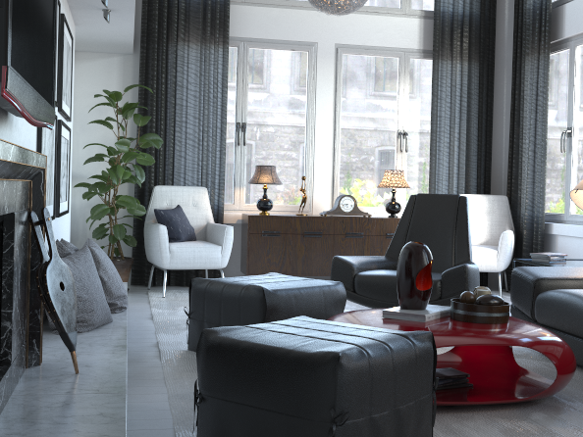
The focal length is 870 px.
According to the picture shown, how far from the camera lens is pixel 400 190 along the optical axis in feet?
24.9

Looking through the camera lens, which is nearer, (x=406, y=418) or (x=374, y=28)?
(x=406, y=418)

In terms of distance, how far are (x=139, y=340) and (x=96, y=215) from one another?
193 centimetres

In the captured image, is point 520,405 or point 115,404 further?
point 520,405

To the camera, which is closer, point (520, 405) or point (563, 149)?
point (520, 405)

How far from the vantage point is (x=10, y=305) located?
8.99ft

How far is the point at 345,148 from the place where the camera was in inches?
296

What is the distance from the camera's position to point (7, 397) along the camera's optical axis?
267 centimetres

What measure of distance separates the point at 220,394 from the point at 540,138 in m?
5.01

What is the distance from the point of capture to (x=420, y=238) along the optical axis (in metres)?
5.30

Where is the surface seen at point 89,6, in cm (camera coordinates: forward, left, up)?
(525, 121, 128)

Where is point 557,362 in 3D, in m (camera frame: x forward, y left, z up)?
(3.24, -1.00, -0.54)

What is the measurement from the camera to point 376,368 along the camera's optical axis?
251 centimetres

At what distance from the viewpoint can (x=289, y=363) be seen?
8.14 feet

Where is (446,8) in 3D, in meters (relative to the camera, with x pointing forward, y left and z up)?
(7.46, -1.34, 1.82)

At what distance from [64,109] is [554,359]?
301 cm

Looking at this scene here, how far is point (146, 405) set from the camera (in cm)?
328

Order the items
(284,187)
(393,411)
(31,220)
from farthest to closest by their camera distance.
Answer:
1. (284,187)
2. (31,220)
3. (393,411)

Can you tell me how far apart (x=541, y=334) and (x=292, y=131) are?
14.3 ft

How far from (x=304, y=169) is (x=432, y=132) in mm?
1156

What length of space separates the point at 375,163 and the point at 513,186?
3.96 feet

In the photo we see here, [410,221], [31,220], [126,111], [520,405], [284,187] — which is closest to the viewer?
[31,220]

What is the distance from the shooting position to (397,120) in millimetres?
7571
